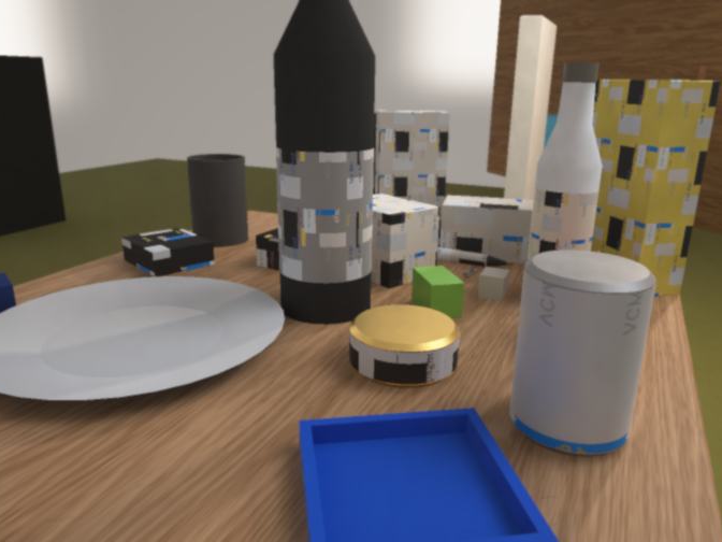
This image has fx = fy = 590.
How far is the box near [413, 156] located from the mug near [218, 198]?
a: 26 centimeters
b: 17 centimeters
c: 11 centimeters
a
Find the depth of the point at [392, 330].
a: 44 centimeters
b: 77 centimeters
a
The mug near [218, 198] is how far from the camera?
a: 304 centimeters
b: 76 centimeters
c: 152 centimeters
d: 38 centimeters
b
